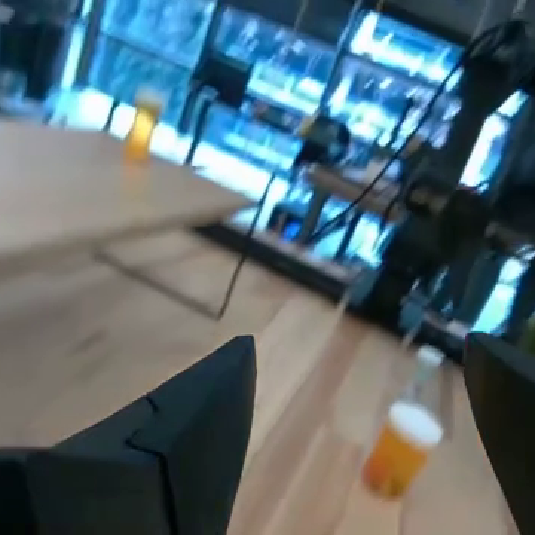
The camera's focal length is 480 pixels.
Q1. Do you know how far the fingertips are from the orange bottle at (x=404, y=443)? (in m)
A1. I estimate 0.29 meters.

